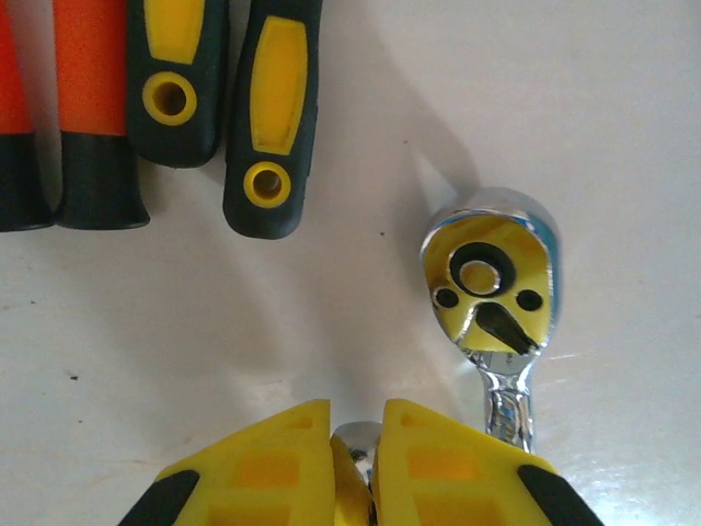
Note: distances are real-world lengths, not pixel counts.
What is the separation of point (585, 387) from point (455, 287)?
0.065 m

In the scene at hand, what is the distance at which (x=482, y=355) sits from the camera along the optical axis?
10.0cm

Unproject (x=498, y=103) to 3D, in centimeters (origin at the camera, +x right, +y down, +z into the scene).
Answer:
(3.3, -3.5, 9.4)

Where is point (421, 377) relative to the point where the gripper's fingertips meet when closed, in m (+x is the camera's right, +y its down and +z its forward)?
(0.017, -0.005, 0.019)

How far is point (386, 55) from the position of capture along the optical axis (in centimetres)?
8.8

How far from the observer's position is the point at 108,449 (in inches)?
4.10

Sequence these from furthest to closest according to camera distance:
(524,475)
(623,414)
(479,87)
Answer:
1. (623,414)
2. (479,87)
3. (524,475)

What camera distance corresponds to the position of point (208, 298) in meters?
0.097

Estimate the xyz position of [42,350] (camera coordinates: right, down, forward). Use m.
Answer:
(-0.068, 0.019, 0.094)

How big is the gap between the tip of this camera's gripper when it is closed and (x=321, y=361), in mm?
19

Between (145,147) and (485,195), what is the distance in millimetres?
70

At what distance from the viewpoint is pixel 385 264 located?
0.333 feet

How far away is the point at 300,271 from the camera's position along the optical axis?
0.098 m

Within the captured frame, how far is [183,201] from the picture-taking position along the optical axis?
8.9 centimetres

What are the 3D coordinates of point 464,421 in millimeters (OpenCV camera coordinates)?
(32, 44, 120)

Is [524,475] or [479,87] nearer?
[524,475]

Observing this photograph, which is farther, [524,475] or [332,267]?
[332,267]

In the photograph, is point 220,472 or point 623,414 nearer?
point 220,472

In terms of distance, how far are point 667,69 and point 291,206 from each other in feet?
0.304

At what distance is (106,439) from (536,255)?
106 mm

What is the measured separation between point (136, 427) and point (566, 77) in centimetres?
12.9

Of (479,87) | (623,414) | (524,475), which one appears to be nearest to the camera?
(524,475)

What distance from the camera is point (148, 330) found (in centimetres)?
9.7

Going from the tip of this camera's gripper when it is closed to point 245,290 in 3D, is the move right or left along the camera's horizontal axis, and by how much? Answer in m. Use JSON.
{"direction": "left", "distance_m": 0.025}

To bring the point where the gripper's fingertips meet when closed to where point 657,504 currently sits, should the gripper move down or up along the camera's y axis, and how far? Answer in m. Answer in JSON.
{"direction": "down", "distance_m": 0.048}

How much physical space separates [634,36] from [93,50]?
4.31 inches

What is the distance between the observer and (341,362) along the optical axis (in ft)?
0.353
